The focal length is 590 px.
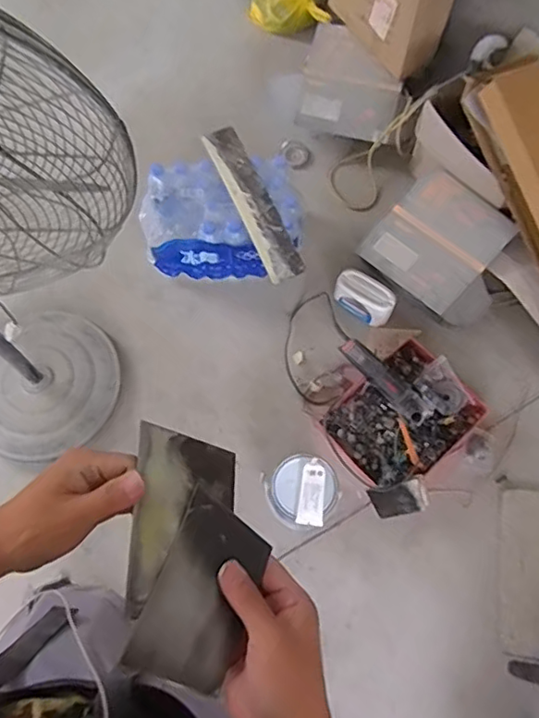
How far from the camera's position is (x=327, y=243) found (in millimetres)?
1613

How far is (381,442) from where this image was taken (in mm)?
1414

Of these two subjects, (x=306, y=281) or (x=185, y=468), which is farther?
(x=306, y=281)

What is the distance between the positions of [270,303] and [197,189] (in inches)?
13.47

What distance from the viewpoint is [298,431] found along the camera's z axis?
56.43 inches

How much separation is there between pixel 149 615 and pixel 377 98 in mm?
1520

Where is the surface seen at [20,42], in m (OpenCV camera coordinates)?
(-0.204, -0.259, 0.477)

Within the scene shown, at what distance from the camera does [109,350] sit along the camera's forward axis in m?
1.468

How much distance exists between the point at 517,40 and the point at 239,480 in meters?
1.258

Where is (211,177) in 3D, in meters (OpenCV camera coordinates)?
(-0.142, -0.441, 1.431)

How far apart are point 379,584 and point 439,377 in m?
0.508

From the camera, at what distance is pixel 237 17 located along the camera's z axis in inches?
74.04

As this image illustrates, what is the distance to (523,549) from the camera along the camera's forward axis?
1.354 meters

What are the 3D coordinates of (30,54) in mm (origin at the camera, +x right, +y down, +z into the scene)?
(-199, -253, 484)

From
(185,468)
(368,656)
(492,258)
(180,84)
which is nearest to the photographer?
(185,468)

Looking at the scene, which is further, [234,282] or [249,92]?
[249,92]

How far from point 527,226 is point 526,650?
941 millimetres

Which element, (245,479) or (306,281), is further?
(306,281)

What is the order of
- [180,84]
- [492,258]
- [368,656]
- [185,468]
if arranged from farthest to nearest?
1. [180,84]
2. [492,258]
3. [368,656]
4. [185,468]

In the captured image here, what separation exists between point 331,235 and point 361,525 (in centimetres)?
77.1

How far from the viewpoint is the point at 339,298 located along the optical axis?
1.531m

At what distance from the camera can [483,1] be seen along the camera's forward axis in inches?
57.68

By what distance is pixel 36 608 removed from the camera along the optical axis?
699mm
